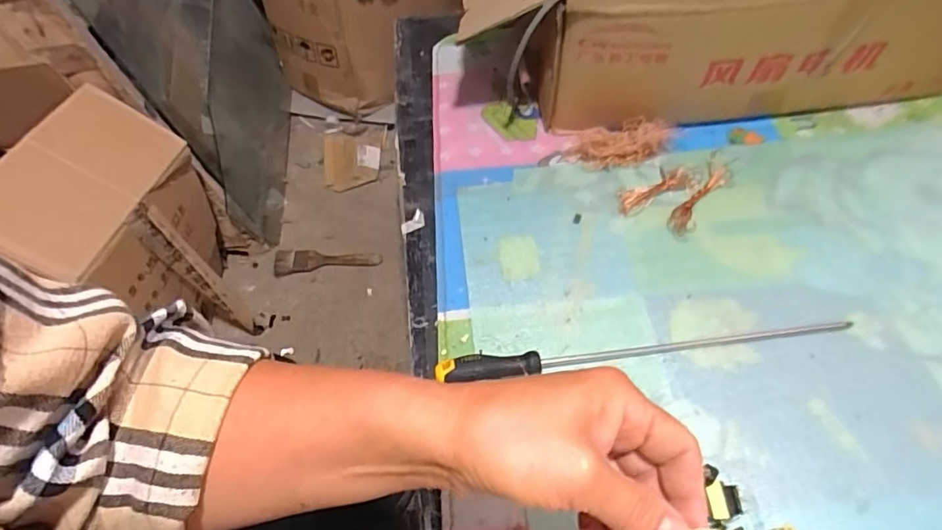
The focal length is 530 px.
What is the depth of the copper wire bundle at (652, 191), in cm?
61.0
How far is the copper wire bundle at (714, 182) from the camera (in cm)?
60.1
